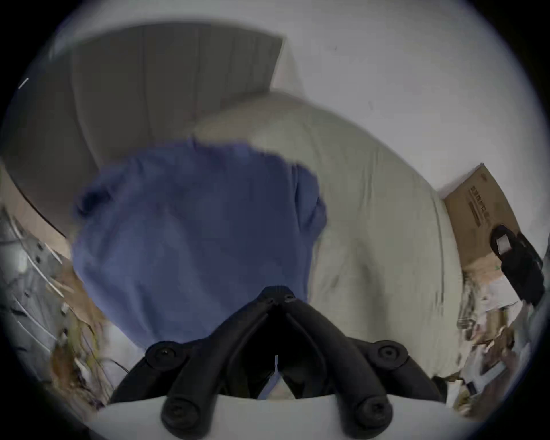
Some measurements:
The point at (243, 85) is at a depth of 52.0 cm.
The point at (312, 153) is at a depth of 42.0 cm.
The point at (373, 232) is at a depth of 34.3 cm.
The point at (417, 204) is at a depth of 51.9 cm.
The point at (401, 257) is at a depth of 33.9 cm.
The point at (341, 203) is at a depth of 35.5 cm.
